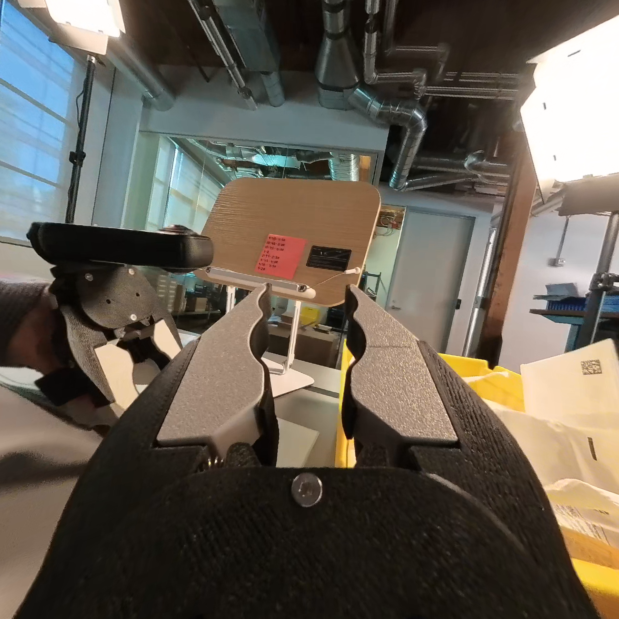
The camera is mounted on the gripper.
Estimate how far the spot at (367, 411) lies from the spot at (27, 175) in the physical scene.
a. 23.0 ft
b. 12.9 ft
b
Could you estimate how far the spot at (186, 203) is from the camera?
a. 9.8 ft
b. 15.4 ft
b
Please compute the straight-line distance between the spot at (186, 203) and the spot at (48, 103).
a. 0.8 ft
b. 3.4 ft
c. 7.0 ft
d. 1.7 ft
c
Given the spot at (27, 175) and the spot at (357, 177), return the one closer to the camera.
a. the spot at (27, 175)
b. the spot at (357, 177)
a
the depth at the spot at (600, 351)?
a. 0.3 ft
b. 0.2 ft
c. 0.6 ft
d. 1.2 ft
c
